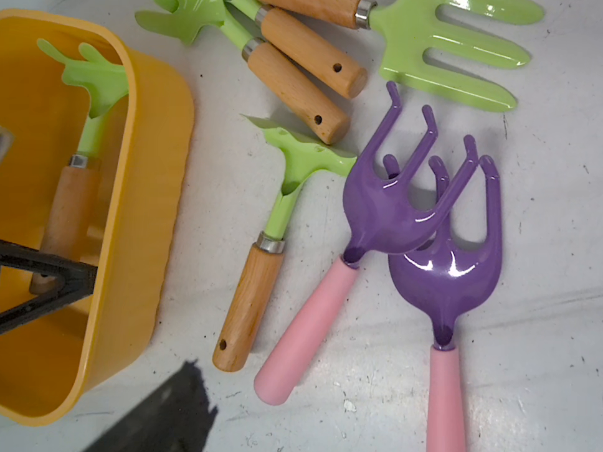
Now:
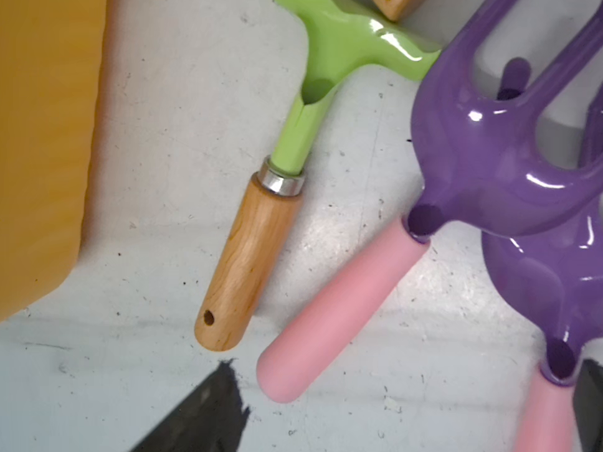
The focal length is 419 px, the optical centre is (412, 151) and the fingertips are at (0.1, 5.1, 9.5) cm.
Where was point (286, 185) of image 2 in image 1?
[273, 246]
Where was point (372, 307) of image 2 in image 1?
[329, 320]
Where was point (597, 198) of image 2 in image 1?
[448, 226]
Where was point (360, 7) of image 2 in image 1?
[310, 139]
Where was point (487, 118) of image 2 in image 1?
[382, 190]
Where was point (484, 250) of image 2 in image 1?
[390, 270]
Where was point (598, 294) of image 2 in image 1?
[459, 286]
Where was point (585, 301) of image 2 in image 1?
[453, 292]
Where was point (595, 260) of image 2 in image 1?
[453, 264]
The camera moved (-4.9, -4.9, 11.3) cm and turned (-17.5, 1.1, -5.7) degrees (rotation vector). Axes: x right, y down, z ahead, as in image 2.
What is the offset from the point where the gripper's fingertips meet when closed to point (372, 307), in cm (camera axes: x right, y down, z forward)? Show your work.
Match in image 1: (329, 320)
Lens distortion: small
With the camera's turn undone = (329, 320) rotated by (17.5, -1.1, 5.7) degrees = (317, 176)
Parallax in y = 176 - 307 = -131 px
Pixels from centre = 176 - 151 = 25 px
Depth = (focal length × move down - pixels from centre × move ahead) / parallax = (419 × (-4.9) - 25 × 11.3) / (-131) = (-2053.1 - 282.5) / (-131) = -2335.6 / (-131) = 17.8 cm
Right of the camera ≈ -1.7 cm
Down from the camera ≈ 6.2 cm
From the fingertips = (right, down, depth) - fingertips = (-1.7, 6.2, 17.8) - (0.1, 5.1, 9.5) = (-1.8, 1.1, 8.3) cm
Between the fingers? no
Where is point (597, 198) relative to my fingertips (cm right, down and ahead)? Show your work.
Match in image 1: (448, 226)
Lens distortion: small
With the camera's turn undone = (448, 226) rotated by (17.5, -1.1, 5.7) degrees = (438, 100)
Parallax in x = 438 - 597 = -159 px
Pixels from centre = 438 - 412 = 26 px
Depth = (focal length × move right - pixels from centre × move ahead) / parallax = (419 × (-4.9) - 26 × 11.3) / (-159) = (-2053.1 - 293.8) / (-159) = -2346.9 / (-159) = 14.8 cm
Right of the camera ≈ 6.5 cm
Down from the camera ≈ 1.5 cm
From the fingertips = (right, down, depth) - fingertips = (6.5, 1.5, 14.8) - (0.1, 5.1, 9.5) = (6.4, -3.6, 5.3) cm
Between the fingers? no
